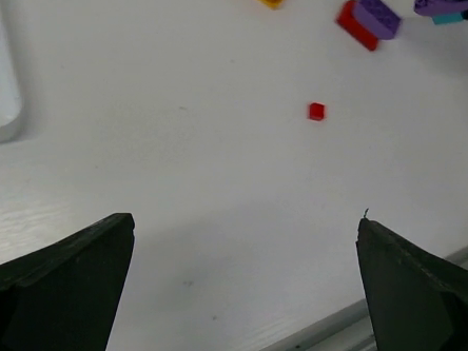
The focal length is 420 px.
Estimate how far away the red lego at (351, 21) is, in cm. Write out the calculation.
Physical size ≈ 5.9 cm
Opposite edges: (343, 6), (368, 49)
Size in pixels = √((368 - 343)² + (49 - 6)²) = 50 px
Depth = focal length × physical size / size in pixels = 420 × 5.9 / 50 = 49.6 cm
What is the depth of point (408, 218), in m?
0.497
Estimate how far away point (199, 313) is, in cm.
36.5
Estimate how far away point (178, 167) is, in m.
0.378
